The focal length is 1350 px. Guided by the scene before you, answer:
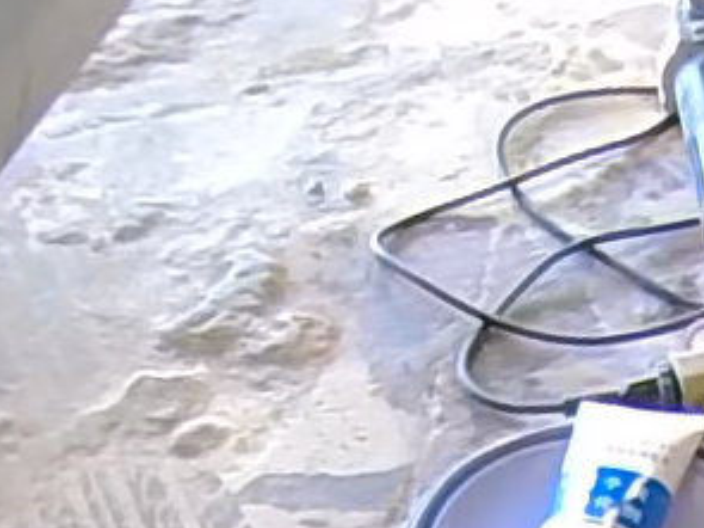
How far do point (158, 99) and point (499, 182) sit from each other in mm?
361

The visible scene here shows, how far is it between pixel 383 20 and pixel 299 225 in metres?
0.382

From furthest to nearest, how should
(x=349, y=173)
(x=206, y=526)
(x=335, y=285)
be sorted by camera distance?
(x=349, y=173) → (x=335, y=285) → (x=206, y=526)

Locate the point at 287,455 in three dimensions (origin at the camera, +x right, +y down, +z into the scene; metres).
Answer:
(-0.040, 0.118, 0.827)

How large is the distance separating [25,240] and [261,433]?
1.103 ft

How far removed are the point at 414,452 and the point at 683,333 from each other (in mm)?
185

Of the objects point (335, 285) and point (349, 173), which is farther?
point (349, 173)

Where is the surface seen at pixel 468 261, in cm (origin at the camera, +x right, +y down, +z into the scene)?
(8.5, -0.2, 98.3)

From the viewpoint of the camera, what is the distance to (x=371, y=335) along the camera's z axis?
91.4 centimetres

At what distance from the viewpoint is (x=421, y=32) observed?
1.324 meters

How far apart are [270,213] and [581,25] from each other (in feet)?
1.315

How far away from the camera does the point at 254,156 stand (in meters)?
1.161

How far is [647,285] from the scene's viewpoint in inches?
36.01

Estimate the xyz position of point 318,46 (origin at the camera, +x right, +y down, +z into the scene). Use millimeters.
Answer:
(-31, -207, 1314)

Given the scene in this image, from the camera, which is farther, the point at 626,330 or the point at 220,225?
the point at 220,225

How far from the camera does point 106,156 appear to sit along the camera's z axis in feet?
3.876

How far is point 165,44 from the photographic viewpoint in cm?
136.1

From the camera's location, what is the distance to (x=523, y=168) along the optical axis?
1.085 meters

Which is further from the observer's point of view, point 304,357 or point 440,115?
point 440,115

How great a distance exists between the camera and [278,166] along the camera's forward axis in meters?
1.145

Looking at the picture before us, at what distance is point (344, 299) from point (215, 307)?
0.091 meters

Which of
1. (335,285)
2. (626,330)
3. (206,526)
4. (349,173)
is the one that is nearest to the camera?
(206,526)

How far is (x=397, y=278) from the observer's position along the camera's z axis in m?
0.967
